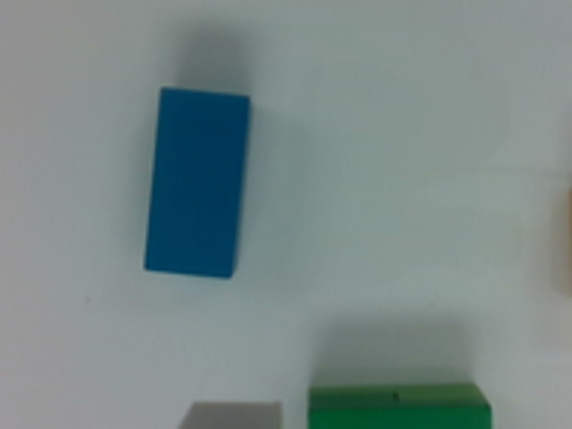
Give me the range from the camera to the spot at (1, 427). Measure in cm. 33.3
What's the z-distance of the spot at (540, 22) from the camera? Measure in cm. 31.7
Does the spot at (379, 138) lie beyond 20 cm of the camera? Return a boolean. true
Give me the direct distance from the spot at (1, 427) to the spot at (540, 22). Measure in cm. 23.8
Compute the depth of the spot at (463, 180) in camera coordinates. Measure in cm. 32.1
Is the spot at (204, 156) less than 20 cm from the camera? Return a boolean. false
